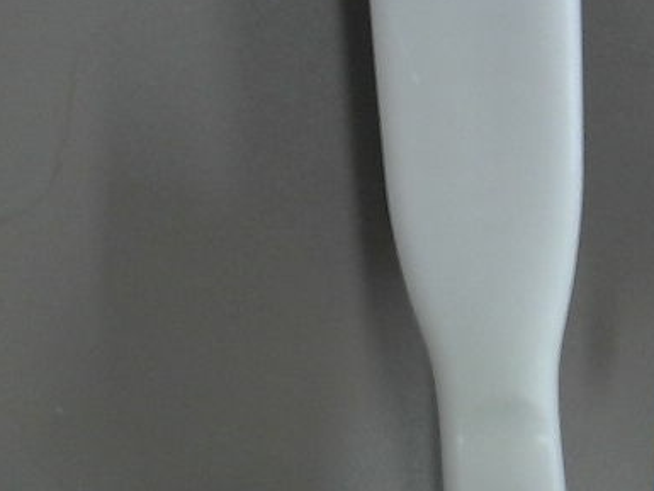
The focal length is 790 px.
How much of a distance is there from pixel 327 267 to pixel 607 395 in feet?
0.27

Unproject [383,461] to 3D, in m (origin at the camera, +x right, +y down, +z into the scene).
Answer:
(0.015, 0.058, 0.212)

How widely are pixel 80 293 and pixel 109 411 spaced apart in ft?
0.11

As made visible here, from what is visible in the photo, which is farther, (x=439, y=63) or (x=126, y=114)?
(x=126, y=114)

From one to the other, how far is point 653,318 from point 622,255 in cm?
1.9

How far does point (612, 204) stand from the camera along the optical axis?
0.20 m

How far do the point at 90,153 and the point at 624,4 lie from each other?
138mm

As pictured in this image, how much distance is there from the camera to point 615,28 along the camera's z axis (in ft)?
0.63

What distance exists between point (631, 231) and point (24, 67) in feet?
0.52

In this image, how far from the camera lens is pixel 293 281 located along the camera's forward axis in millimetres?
205

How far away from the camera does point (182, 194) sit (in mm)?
203

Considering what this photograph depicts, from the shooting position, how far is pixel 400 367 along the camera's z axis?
20.8 centimetres

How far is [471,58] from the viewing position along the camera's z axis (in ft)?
0.53

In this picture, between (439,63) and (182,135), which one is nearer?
(439,63)

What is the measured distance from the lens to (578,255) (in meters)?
0.20

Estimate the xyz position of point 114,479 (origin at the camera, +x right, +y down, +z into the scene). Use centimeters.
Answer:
(-5.7, 6.3, 21.6)

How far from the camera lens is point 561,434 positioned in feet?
0.69

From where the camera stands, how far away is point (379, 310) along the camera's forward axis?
20.6cm

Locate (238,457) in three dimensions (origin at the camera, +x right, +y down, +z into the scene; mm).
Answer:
(-24, 57, 214)

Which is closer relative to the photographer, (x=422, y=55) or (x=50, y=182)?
(x=422, y=55)
